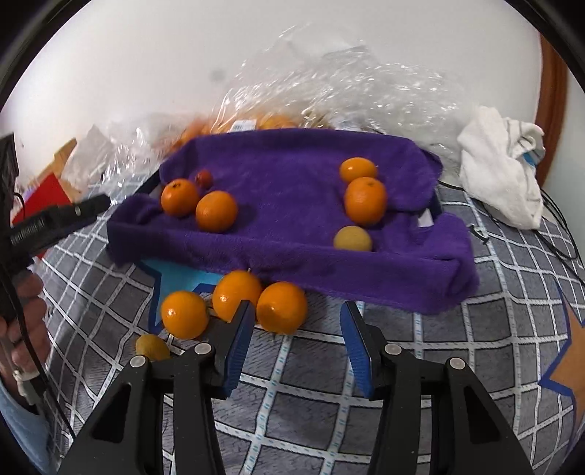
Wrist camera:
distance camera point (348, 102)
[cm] roughly 29.9 cm
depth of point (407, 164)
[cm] roughly 21.9 cm
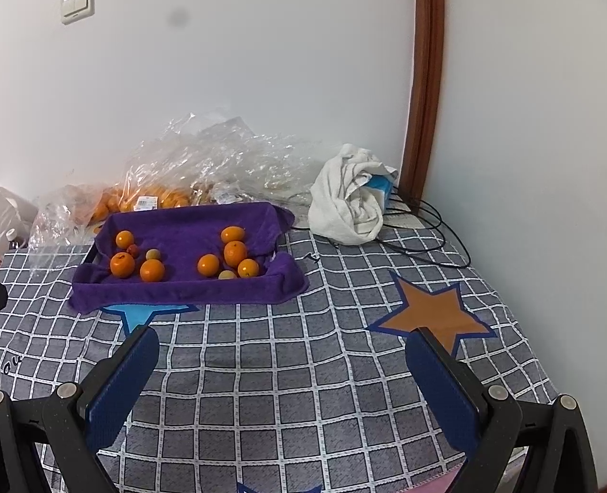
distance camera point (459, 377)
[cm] roughly 7.6 cm
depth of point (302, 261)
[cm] roughly 47.1 cm
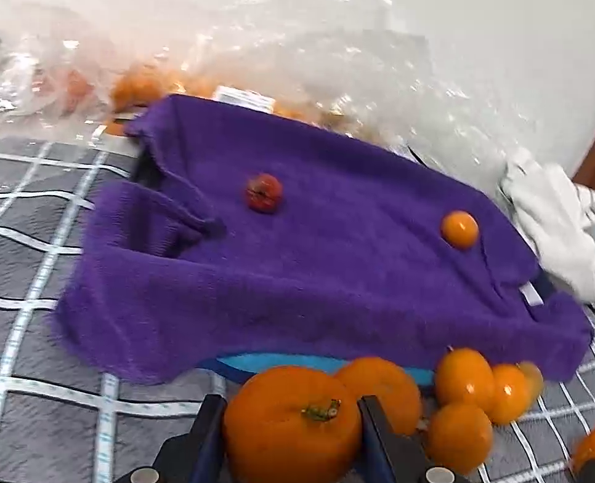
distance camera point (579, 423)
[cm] roughly 19.3 cm
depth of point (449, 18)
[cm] roughly 41.7 cm
